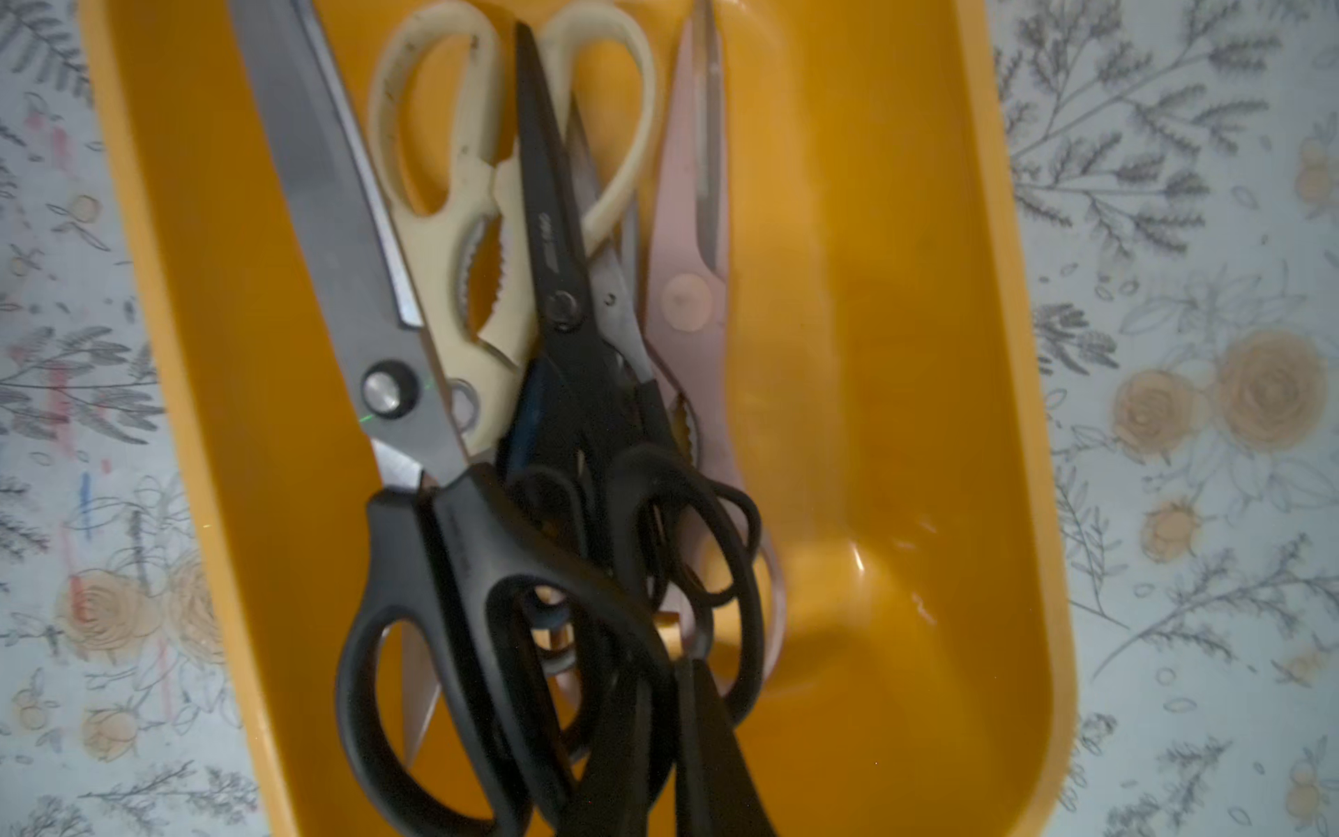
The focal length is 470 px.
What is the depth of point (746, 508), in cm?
12.7
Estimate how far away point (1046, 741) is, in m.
0.094
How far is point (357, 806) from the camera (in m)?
0.103
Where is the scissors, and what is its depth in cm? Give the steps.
Location: (690, 234)
Edge pixels: (650, 248), (727, 245)
Size in the image = sqrt((727 - 650)^2 + (248 - 245)^2) = 77 px
Real size: about 2.4 cm
Distance = focal length * real size / size in the image = 470 * 2.4 / 77 = 14.6 cm
